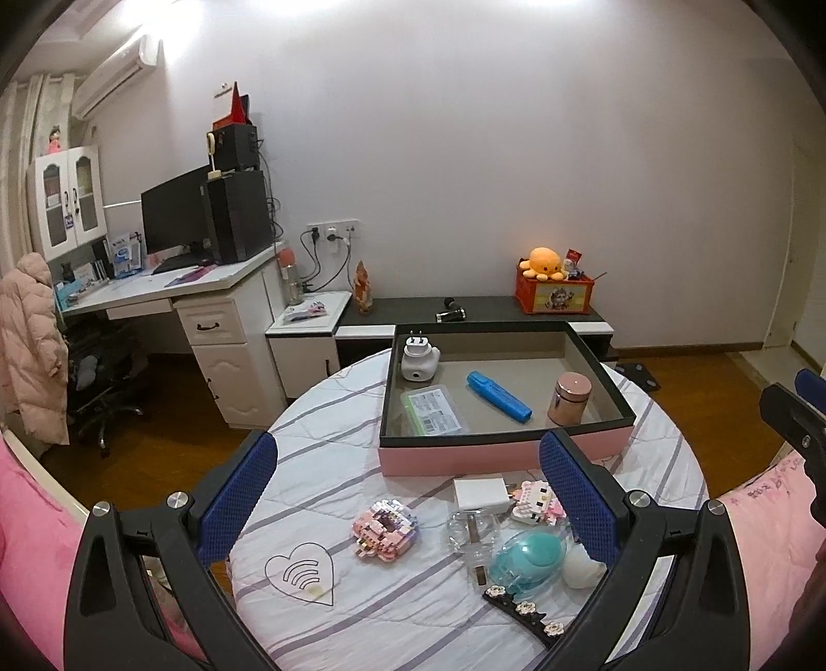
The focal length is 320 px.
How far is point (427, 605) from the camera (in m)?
0.19
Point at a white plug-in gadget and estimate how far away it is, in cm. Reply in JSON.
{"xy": [419, 360], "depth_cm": 42.9}
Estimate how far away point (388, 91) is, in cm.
105.3
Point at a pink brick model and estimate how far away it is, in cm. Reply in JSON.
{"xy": [385, 532], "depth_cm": 23.4}
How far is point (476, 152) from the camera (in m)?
1.18
